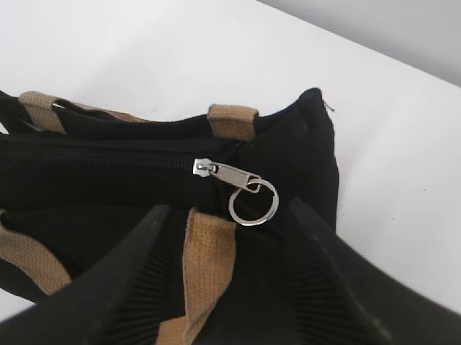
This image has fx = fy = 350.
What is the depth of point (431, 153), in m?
0.338
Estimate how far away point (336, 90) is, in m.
0.383
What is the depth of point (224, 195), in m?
0.173
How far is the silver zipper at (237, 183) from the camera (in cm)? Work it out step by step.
True size ≈ 3.7 cm
Opposite edges: (218, 162), (268, 219)
Size in the image = √((268 - 218)² + (219 - 162)²) = 76 px
Depth = focal length × true size / size in the image = 350 × 3.7 / 76 = 17.0 cm
